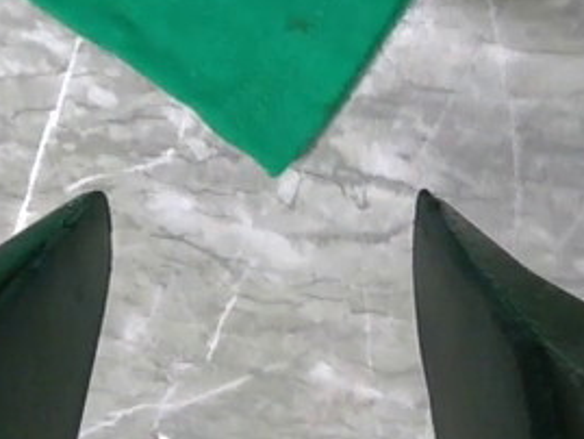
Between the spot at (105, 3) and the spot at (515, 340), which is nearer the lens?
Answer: spot at (515, 340)
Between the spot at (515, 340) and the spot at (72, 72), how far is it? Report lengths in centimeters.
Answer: 19.0
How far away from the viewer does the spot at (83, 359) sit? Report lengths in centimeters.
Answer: 13.4
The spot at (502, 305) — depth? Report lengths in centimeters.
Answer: 9.5
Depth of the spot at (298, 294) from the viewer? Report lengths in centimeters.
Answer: 25.6
